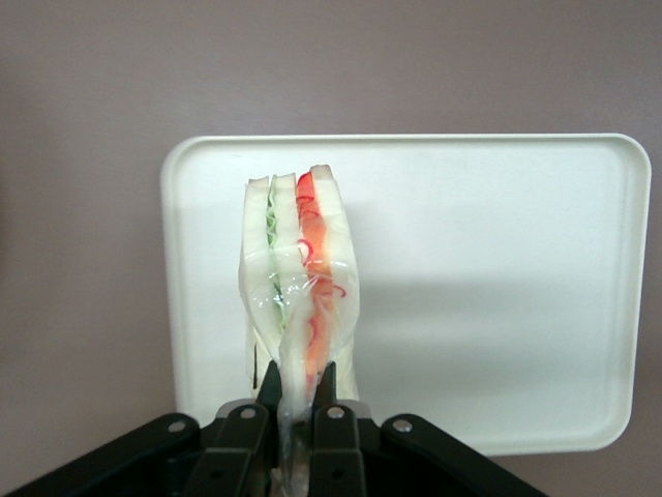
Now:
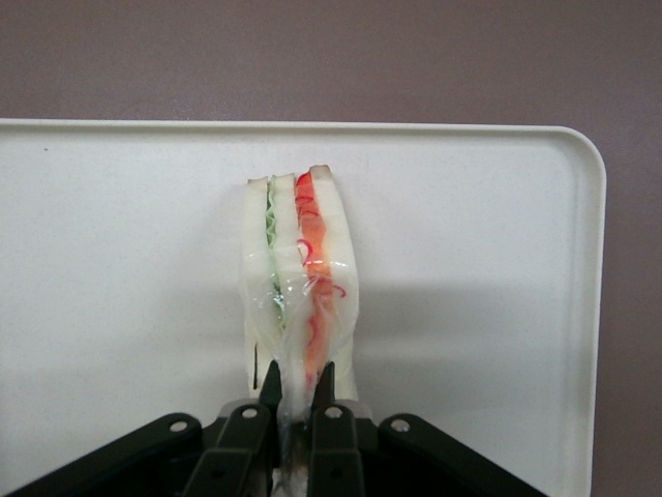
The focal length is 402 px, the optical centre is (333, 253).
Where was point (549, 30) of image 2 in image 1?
[609, 57]
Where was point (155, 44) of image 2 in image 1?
[314, 77]
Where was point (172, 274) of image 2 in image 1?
hidden
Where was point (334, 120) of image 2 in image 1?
[441, 131]
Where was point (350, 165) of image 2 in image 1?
[452, 164]
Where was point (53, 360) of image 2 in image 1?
[239, 306]
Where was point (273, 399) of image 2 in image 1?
on the gripper
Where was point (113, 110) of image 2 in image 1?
[283, 126]
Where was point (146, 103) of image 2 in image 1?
[306, 120]
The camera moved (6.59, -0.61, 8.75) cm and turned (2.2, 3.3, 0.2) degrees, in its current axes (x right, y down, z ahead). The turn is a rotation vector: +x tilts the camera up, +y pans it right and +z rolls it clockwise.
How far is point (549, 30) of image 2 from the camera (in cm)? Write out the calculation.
In image 1: (609, 57)
Lens distortion: small
Corrected for the turn = (609, 57) rotated by (-2.2, -3.3, -0.2) degrees = (571, 82)
Parallax in y = 82 - 30 = 52 px
Pixels from centre = 82 - 253 = -171 px
Depth = (focal length * move down - pixels from centre * move ahead) / parallax = (402 * (-0.61) - (-171) * 8.75) / 52 = (-245.22 - (-1496.25)) / 52 = 1251.03 / 52 = 24.1 cm
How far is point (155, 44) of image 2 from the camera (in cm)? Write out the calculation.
In image 1: (314, 77)
Lens distortion: small
Corrected for the turn = (314, 77) rotated by (-2.2, -3.3, -0.2) degrees = (291, 94)
Parallax in x = 291 - 155 = 136 px
Pixels from centre = 291 - 333 = -42 px
Depth = (focal length * move right - pixels from centre * move ahead) / parallax = (402 * 6.59 - (-42) * 8.75) / 136 = (2649.18 - (-367.5)) / 136 = 3016.68 / 136 = 22.2 cm
